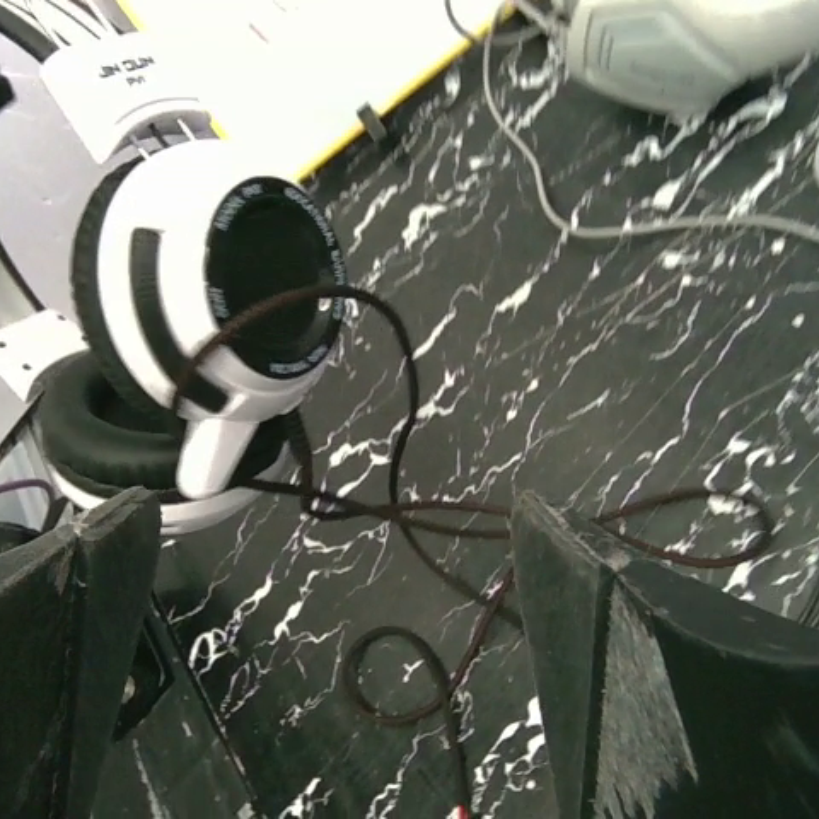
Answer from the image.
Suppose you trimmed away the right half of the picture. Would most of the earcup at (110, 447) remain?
Yes
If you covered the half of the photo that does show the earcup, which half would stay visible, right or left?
Right
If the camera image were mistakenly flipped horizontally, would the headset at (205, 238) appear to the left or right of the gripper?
Right
